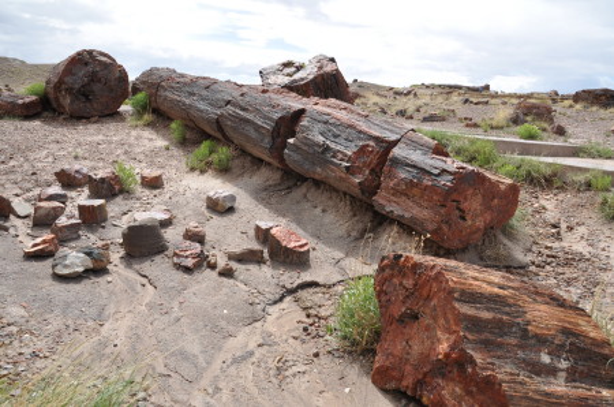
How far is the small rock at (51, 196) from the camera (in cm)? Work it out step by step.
Opposite edges: (39, 194), (68, 196)
Physical size ≈ 33.1 cm
Size in pixels = √((68 - 39)² + (196 - 194)²) = 29 px
Focal length ≈ 520 px
Distance from the camera = focal length × physical size / size in pixels = 520 × 33.1 / 29 = 593.5 cm
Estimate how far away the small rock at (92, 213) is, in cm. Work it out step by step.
Opposite edges: (77, 211), (107, 211)
Physical size ≈ 31.1 cm
Size in pixels = 107 - 77 = 30 px
Distance from the camera = focal length × physical size / size in pixels = 520 × 31.1 / 30 = 539.1 cm
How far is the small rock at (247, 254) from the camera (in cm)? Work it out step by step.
Opposite edges: (225, 253), (264, 255)
Physical size ≈ 36.2 cm
Size in pixels = √((264 - 225)² + (255 - 253)²) = 39 px
Distance from the camera = focal length × physical size / size in pixels = 520 × 36.2 / 39 = 482.7 cm
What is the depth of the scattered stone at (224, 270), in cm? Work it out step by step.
Opposite edges: (216, 270), (235, 270)
Physical size ≈ 16.0 cm
Size in pixels = 235 - 216 = 19 px
Distance from the camera = focal length × physical size / size in pixels = 520 × 16.0 / 19 = 437.9 cm
